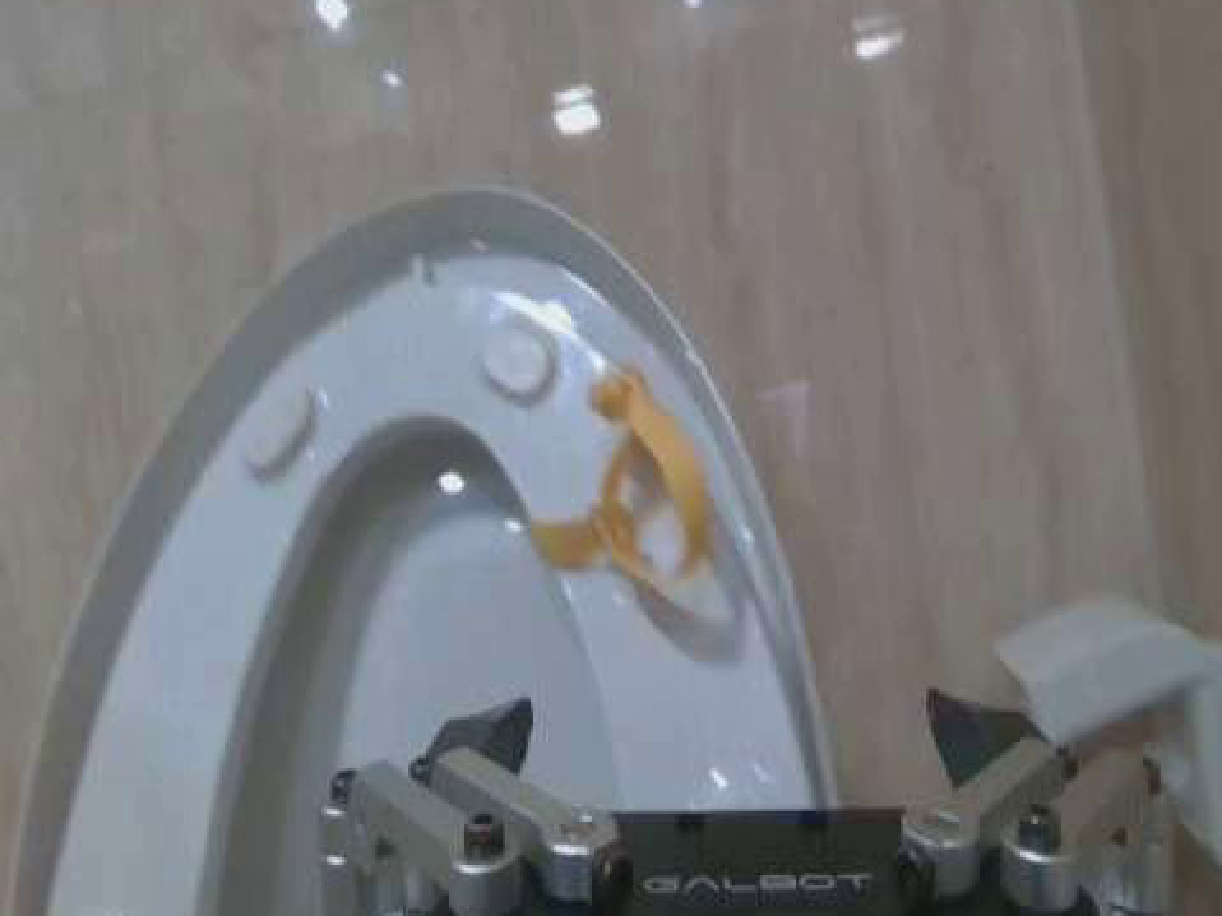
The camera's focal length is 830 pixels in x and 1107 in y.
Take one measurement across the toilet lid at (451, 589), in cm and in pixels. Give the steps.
True size ≈ 35.7 cm
Edges: (28, 815), (737, 437)
Size in the image = √((737 − 28)² + (815 − 437)²) = 803 px
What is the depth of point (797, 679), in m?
0.35
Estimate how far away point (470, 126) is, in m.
0.69
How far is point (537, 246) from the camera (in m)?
0.44
